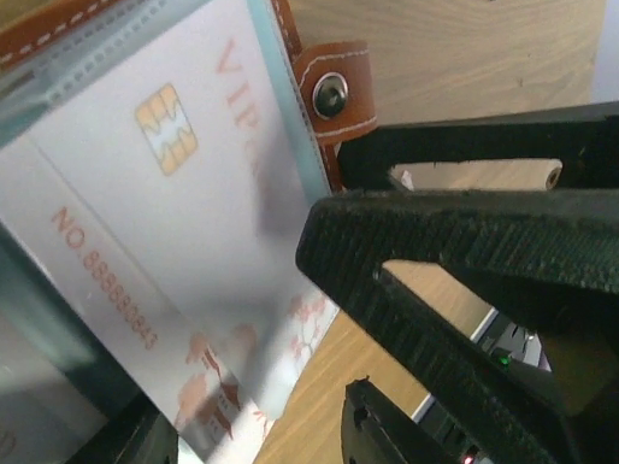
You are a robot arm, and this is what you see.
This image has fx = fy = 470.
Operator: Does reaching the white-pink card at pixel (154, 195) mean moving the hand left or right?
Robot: left
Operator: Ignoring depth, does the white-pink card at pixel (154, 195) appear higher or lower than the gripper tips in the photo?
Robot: higher
